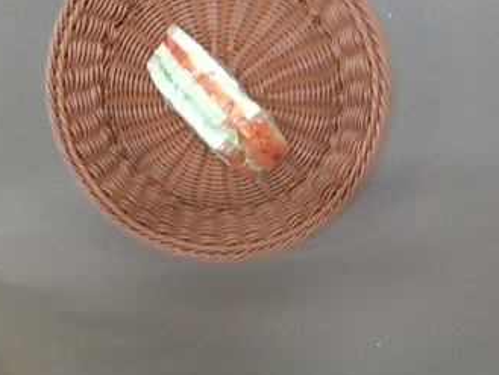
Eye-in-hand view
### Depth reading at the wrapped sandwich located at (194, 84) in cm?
47.0

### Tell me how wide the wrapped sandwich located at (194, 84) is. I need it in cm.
4.9

